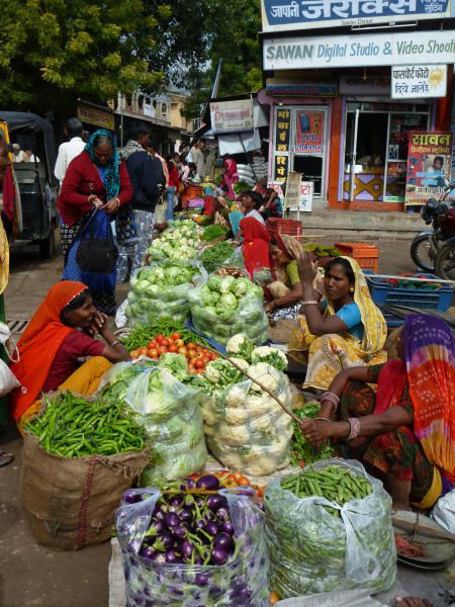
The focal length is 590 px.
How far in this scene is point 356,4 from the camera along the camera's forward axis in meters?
13.4

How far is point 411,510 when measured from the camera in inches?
121

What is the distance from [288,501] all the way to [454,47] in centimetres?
1359

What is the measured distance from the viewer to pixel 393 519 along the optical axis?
2.91m

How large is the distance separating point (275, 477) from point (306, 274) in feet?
4.39

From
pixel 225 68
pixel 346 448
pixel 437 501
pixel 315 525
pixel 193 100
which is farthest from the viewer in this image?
pixel 193 100

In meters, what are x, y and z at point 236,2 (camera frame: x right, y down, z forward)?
(0.31, -10.75, 21.25)

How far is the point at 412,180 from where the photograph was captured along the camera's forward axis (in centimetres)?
1442

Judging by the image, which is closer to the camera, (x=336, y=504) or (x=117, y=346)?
(x=336, y=504)

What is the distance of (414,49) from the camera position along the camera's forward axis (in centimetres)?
1343

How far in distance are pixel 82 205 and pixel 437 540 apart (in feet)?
14.9

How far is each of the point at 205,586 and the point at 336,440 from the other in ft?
5.01

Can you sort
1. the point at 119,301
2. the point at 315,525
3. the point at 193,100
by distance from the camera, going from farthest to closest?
the point at 193,100 > the point at 119,301 > the point at 315,525

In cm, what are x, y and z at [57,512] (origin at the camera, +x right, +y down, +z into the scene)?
(-78, 95, 271)

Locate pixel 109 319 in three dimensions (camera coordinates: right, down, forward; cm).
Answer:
(-128, 17, 645)

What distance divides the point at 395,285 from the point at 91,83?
13441 mm

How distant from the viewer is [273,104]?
15.1 meters

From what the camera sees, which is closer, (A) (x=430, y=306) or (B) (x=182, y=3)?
(A) (x=430, y=306)

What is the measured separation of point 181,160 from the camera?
2041cm

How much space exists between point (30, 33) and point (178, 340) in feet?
47.4

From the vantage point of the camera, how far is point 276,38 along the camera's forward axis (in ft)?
45.4

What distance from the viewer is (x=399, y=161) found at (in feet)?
48.9

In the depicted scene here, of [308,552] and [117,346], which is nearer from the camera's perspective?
[308,552]
